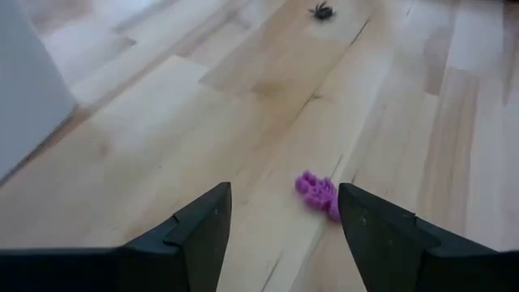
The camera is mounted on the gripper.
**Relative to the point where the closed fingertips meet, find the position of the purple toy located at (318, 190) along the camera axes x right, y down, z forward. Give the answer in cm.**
(2.1, 0.4, 3.6)

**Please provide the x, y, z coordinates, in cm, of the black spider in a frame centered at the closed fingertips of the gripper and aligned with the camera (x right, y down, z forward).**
(5.7, -16.7, 17.4)

